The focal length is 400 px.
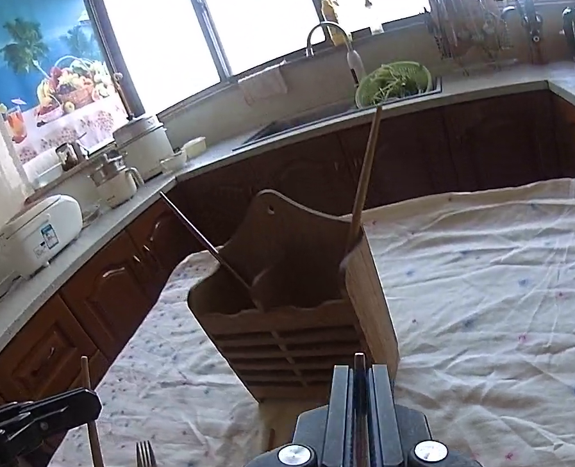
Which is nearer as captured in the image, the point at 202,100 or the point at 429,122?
the point at 429,122

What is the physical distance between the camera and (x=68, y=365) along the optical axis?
1.022m

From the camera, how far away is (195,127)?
2109 mm

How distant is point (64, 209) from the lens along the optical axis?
1.331m

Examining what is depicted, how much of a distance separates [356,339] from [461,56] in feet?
4.773

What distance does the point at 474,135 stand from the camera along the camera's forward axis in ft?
3.707

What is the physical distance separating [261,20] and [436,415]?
6.868 feet

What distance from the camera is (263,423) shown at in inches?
13.65

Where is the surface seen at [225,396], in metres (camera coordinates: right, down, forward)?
(-0.071, 0.173, 0.399)

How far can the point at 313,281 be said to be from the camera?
0.338m

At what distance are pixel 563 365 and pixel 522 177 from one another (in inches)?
42.11

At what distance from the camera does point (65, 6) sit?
184.4 cm

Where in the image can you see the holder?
(295, 309)

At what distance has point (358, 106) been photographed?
1.432m

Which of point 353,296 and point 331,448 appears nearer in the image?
point 331,448

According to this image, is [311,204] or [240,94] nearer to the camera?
[311,204]

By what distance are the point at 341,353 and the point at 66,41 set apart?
95.69 inches

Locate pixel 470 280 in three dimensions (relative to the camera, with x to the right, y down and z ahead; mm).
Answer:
(203, 50, 404)
